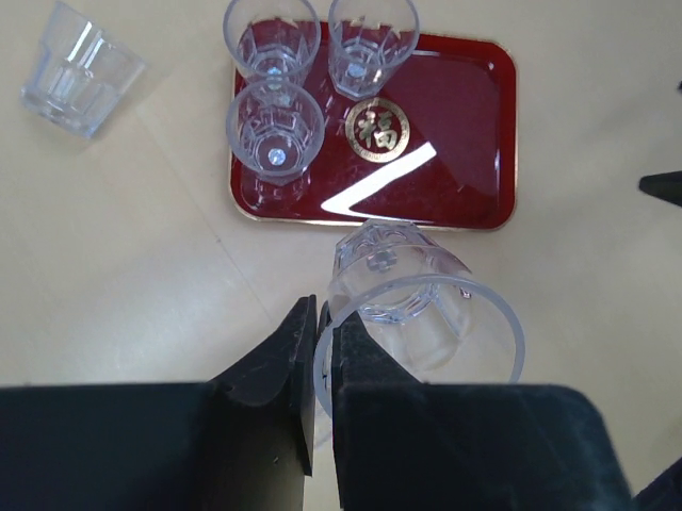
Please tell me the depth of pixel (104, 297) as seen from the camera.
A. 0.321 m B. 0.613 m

A. 0.321 m

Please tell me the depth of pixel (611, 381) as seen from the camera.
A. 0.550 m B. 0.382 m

B. 0.382 m

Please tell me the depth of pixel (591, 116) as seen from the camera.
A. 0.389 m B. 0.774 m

A. 0.389 m

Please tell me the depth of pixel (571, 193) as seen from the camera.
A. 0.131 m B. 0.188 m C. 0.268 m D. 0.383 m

D. 0.383 m

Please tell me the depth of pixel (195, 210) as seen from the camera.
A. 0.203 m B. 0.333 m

B. 0.333 m

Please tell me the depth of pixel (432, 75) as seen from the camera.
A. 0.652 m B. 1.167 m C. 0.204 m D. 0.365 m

D. 0.365 m

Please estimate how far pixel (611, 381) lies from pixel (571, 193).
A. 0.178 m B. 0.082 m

A. 0.178 m

